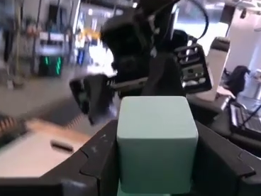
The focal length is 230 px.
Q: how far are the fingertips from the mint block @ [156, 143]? 24 mm.
